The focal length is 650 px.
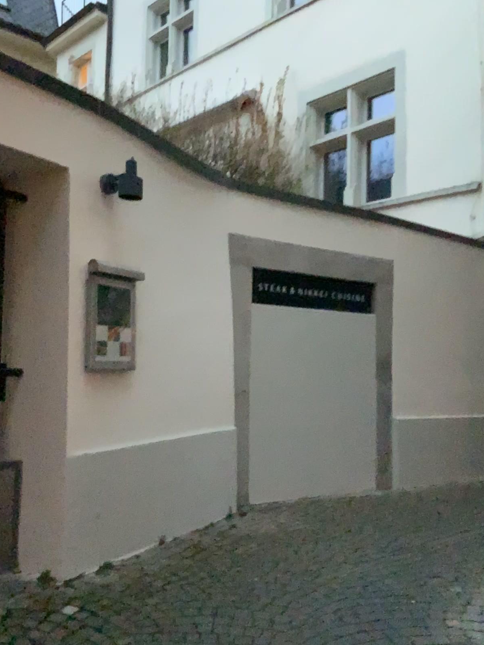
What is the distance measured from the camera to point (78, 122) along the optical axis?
347 centimetres

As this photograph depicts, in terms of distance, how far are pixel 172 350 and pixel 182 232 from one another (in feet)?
2.69

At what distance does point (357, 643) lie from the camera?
2.70 meters

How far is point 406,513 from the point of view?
193 inches

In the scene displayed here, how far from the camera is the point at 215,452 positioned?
460 centimetres

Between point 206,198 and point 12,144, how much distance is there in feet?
5.91

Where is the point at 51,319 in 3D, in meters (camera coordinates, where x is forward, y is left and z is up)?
(3.39, 0.99, 0.01)

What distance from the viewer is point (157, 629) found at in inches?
110

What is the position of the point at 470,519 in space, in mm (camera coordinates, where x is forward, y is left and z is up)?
(4654, -1643, -1422)

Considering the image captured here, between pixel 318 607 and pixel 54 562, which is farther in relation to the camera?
pixel 54 562

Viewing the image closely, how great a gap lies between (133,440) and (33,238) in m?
1.27

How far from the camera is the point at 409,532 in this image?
14.3 feet

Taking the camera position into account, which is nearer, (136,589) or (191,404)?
(136,589)

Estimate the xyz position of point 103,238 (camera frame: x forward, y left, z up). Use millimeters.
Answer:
(3590, 766, 467)

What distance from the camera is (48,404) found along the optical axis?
338cm

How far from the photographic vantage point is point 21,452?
3424mm

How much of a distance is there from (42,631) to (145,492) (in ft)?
3.97

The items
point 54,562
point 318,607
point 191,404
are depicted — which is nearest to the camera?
point 318,607

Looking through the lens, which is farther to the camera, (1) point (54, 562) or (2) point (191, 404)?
(2) point (191, 404)

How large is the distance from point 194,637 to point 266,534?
4.99 ft

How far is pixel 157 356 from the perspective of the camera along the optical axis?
13.4ft

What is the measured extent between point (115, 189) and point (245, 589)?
2203 millimetres

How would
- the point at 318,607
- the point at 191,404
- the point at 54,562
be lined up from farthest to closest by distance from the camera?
1. the point at 191,404
2. the point at 54,562
3. the point at 318,607
